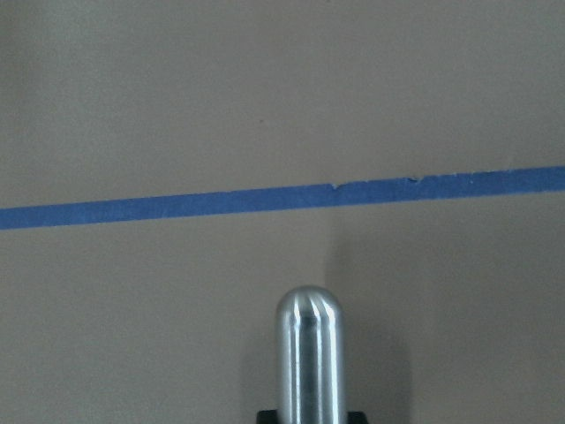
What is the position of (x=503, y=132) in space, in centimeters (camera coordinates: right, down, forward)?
(8.8, -3.3, 16.4)

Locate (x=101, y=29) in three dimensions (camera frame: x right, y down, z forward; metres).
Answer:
(-0.084, -0.086, 0.190)

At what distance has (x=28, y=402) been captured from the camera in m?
0.189

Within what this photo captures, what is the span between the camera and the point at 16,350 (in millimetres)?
191

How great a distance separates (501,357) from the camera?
0.161 meters

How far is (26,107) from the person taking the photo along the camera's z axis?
194 mm

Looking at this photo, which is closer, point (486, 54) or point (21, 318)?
point (486, 54)

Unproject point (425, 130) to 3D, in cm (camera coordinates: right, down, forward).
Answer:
(5.9, -3.4, 16.8)

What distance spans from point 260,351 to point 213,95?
11.3 centimetres

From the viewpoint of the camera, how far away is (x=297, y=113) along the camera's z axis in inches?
6.92

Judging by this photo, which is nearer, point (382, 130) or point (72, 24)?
point (382, 130)

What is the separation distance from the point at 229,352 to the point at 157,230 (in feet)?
0.205

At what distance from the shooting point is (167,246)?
0.182m

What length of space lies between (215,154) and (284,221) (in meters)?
0.042

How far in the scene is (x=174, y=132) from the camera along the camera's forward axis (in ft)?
0.601

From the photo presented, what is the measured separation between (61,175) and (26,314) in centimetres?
6.7

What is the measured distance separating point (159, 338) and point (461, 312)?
12.8cm

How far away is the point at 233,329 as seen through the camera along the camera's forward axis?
0.177 m

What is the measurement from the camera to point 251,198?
177 millimetres

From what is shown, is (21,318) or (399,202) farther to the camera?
(21,318)

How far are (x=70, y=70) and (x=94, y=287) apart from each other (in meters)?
0.102
